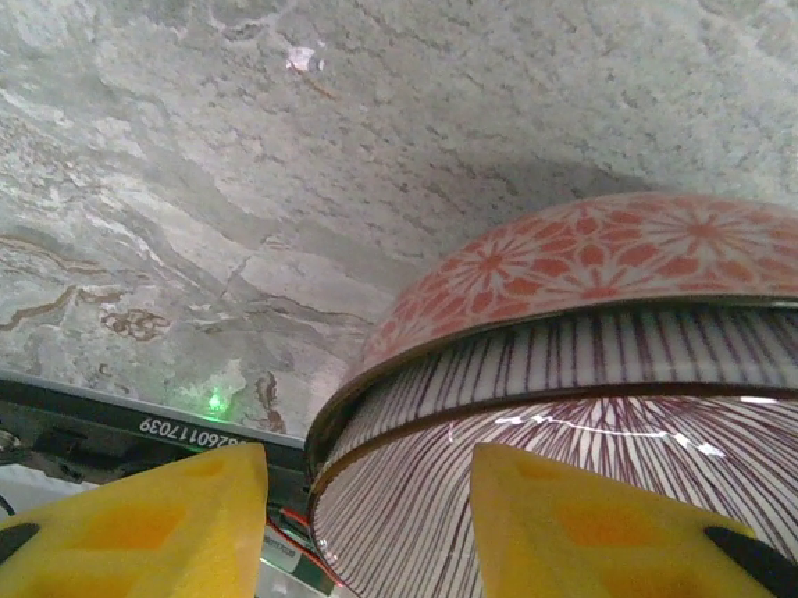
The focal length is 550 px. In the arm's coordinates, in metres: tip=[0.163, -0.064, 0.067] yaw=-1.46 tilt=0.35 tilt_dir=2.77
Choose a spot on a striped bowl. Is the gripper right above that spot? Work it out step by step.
Striped bowl: pixel (576, 391)
Where the gripper would land: (407, 248)
Gap right in the image ≈ 0.024 m
Gap up in the image ≈ 0.040 m (as if seen from straight overhead; perspective puts the point's pixel below the landing spot)
Image right, in the arm's axes = (cos(yaw), sin(yaw)) = (cos(-1.46), sin(-1.46)) = (0.111, -0.994)
Image up, in the arm's axes = (-sin(yaw), cos(yaw)) = (0.994, 0.111)
Move = gap right × image right + gap up × image up = 0.024 × (0.111, -0.994) + 0.040 × (0.994, 0.111) = (0.042, -0.019) m
New position = tip + move = (0.163, -0.064) + (0.042, -0.019) = (0.205, -0.083) m
Length of the move = √(0.042² + (-0.019)²) = 0.046 m
Lined up (within 0.02 m)? 0.046 ≥ 0.02, so no
